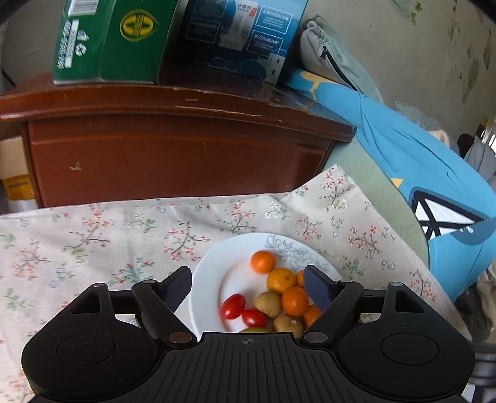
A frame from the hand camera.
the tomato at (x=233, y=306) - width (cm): 2.1
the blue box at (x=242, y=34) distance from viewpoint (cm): 36.3
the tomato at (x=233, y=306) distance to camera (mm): 213
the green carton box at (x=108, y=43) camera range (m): 0.136
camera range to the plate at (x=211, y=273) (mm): 244
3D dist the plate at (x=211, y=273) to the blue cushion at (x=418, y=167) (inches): 12.0
